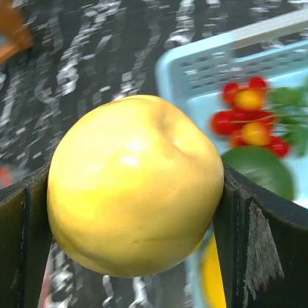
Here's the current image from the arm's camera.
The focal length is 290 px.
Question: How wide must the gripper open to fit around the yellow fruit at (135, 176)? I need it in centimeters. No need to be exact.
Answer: 7 cm

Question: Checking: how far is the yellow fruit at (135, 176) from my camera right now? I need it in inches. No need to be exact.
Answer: 4 in

